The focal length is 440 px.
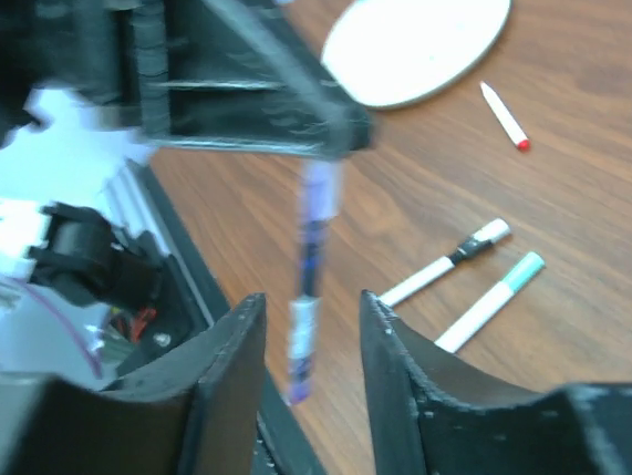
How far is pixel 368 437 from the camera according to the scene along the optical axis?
1.049ft

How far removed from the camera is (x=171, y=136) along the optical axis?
0.574ft

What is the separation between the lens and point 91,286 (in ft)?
1.43

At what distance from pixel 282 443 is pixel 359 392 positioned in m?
0.08

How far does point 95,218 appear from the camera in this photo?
17.46 inches

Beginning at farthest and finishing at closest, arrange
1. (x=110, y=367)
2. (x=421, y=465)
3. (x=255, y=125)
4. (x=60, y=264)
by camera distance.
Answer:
1. (x=110, y=367)
2. (x=60, y=264)
3. (x=255, y=125)
4. (x=421, y=465)

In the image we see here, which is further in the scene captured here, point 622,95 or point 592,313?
point 622,95

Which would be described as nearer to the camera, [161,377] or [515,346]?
[161,377]

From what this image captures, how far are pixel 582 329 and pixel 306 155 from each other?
22.9 cm

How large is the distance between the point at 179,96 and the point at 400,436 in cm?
15.2

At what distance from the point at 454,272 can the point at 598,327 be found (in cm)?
10.3

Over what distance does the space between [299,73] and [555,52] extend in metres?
0.33

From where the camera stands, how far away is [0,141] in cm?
25.4

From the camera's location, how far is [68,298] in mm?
435

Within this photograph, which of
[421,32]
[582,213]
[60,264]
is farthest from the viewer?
[421,32]

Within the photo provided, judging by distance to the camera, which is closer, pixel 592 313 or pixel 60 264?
pixel 592 313

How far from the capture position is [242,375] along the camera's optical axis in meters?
0.10

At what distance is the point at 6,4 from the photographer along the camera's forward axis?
0.20 metres

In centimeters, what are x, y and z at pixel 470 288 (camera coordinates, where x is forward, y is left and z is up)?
(32.9, -11.7, -3.9)

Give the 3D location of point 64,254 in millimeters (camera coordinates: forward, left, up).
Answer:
(408, 238, -16)

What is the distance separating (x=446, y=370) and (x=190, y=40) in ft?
0.50

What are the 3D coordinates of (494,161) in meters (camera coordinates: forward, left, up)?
(0.367, -0.150, 0.064)

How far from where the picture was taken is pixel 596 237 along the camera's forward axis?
298 mm
